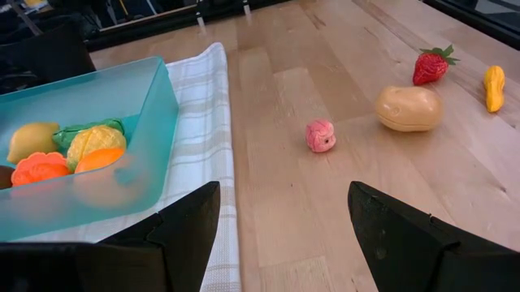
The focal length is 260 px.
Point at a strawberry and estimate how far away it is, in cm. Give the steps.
Location: (434, 60)
Opposite edges: (433, 49), (437, 79)
Size in pixels = √((437 - 433)² + (79 - 49)²) = 30 px
True size ≈ 3.3 cm
Distance from the camera = focal length × true size / size in pixels = 260 × 3.3 / 30 = 28.6 cm
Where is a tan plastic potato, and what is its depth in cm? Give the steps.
Location: (409, 105)
Opposite edges: (408, 131), (409, 87)
Size in pixels = √((409 - 408)² + (131 - 87)²) = 44 px
True size ≈ 3.9 cm
Distance from the camera = focal length × true size / size in pixels = 260 × 3.9 / 44 = 23.0 cm
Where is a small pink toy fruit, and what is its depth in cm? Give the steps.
Location: (320, 137)
Opposite edges: (317, 119), (323, 151)
Size in pixels = √((323 - 317)² + (151 - 119)²) = 33 px
True size ≈ 3.1 cm
Distance from the camera = focal length × true size / size in pixels = 260 × 3.1 / 33 = 24.4 cm
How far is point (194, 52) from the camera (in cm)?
48.5
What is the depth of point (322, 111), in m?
0.292
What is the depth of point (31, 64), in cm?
43.9
